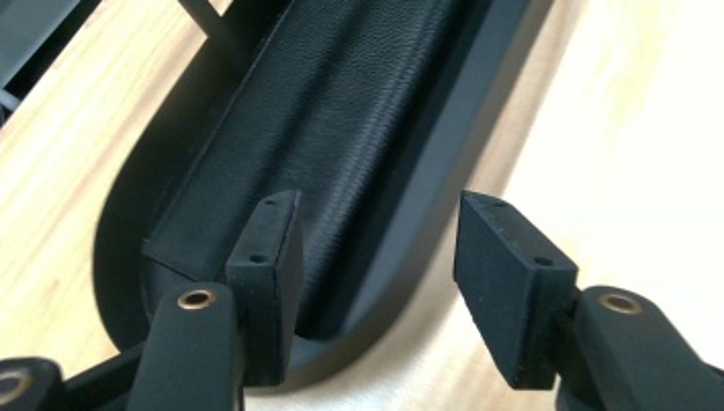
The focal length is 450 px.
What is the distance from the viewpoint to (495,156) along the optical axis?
7.19 inches

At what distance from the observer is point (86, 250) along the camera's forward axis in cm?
23.9

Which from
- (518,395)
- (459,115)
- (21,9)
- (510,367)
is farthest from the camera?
(21,9)

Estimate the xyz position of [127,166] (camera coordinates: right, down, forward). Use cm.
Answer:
(-11.4, -1.9, 20.9)

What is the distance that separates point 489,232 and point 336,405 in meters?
0.10

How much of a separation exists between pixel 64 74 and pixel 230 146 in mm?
232

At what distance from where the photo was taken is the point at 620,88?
0.18 m

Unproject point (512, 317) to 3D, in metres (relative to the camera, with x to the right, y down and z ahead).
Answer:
(0.026, 0.020, 0.080)

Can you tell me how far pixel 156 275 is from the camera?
21.0cm

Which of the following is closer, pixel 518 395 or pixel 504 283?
pixel 504 283

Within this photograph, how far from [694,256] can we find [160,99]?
282 mm

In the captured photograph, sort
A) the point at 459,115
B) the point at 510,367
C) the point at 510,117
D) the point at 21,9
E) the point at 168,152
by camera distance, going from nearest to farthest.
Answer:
the point at 510,367, the point at 459,115, the point at 510,117, the point at 168,152, the point at 21,9

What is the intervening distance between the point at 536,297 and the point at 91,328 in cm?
21.9

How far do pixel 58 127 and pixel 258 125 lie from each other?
19.9 centimetres

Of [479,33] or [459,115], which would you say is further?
[479,33]

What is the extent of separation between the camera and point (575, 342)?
0.237 ft

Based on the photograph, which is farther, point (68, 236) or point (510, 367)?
point (68, 236)

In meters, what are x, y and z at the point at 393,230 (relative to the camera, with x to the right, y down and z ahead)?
(0.011, 0.009, 0.156)

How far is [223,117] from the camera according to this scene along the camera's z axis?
221mm

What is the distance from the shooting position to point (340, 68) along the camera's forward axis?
20.5 cm

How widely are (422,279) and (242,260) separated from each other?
0.11 metres

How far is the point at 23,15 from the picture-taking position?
1180 millimetres

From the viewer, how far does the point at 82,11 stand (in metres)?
1.30
